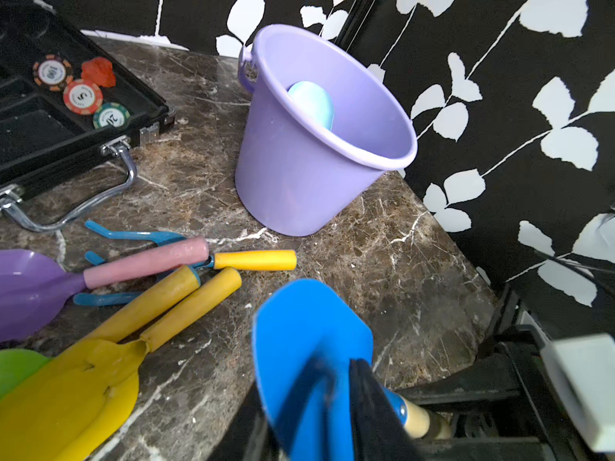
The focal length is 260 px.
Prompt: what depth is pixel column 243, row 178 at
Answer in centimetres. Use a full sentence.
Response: The camera sees pixel column 243, row 178 at a depth of 33.8 cm.

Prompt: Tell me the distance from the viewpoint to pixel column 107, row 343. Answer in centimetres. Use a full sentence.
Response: The distance from the camera to pixel column 107, row 343 is 20.8 cm.

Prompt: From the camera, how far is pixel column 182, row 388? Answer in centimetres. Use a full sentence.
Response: The depth of pixel column 182, row 388 is 8.5 cm.

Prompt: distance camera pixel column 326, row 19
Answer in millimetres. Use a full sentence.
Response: Looking through the camera, pixel column 326, row 19 is about 650 mm away.

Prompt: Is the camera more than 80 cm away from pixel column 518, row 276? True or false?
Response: false

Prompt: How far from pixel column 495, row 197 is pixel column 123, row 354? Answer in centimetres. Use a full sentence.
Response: The Euclidean distance from pixel column 123, row 354 to pixel column 495, row 197 measures 70.8 cm.

